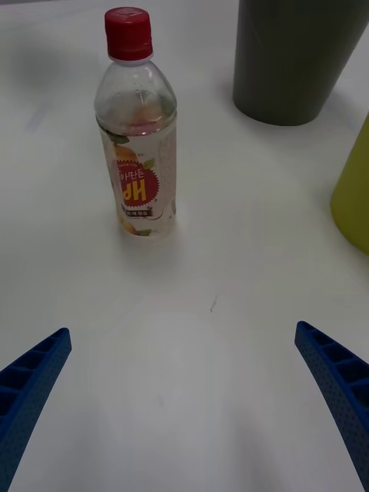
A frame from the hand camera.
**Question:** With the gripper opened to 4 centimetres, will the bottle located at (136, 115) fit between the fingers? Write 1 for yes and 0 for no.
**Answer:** 0

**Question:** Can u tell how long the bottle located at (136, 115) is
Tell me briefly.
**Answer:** Looks like 19.9 centimetres.

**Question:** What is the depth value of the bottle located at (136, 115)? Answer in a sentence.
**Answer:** I'd estimate 22.4 centimetres.

